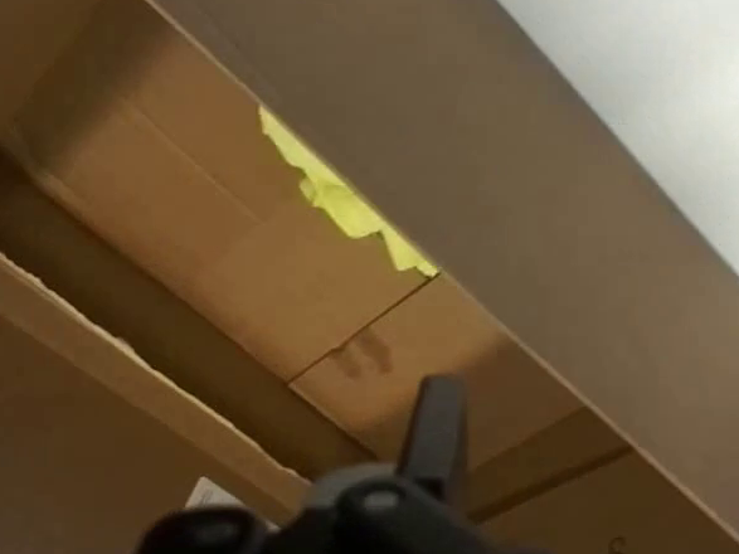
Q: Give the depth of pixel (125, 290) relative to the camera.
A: 719 mm
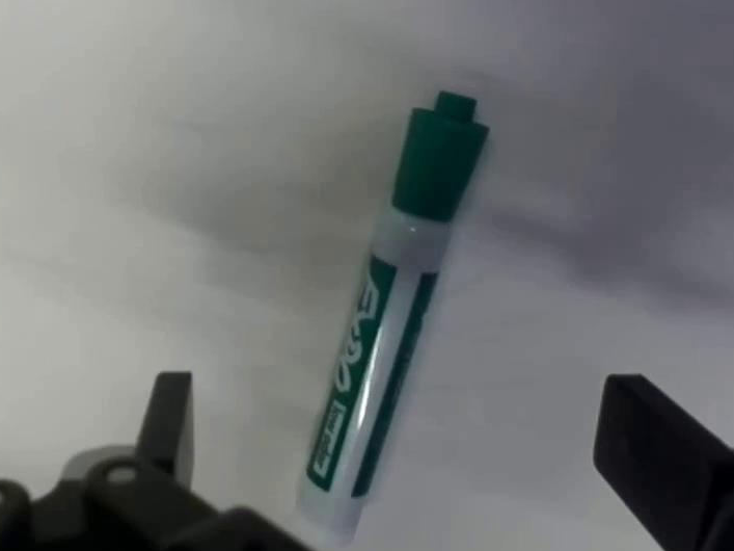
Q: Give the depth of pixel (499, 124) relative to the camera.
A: 193 mm
